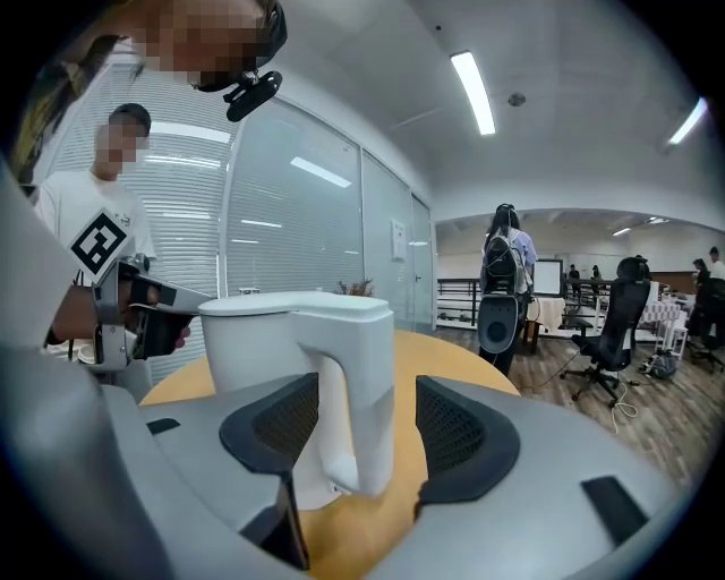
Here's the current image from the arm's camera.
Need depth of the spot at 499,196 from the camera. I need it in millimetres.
Estimated at 2220 millimetres.
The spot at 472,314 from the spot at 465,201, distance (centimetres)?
Approximately 206.0 centimetres.
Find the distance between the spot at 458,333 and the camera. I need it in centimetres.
That's 272.0 centimetres.
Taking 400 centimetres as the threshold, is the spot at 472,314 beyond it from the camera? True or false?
false
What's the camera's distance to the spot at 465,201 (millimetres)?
That's 2586 millimetres.
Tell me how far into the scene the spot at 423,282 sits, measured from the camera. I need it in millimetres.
It's 2616 millimetres away.
